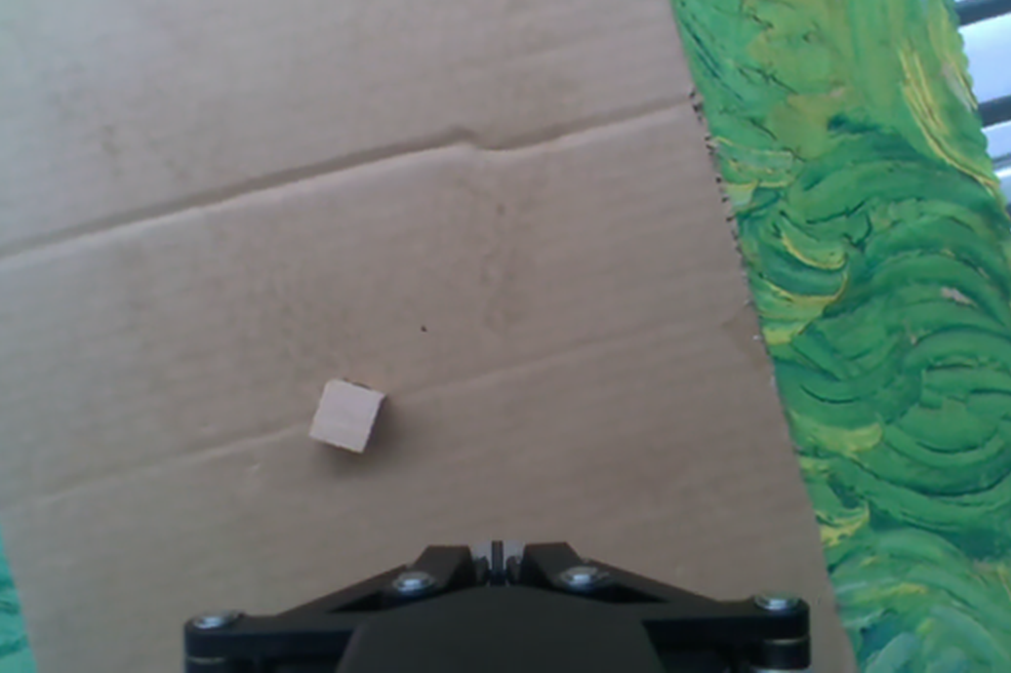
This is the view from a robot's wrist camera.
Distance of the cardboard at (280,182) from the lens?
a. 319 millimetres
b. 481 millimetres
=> a
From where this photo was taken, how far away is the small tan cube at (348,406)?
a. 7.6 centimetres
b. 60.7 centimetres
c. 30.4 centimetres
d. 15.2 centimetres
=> c
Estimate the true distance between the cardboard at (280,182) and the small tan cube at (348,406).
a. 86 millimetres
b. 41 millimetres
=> a
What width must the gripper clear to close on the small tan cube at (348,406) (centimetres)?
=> 1.9 centimetres
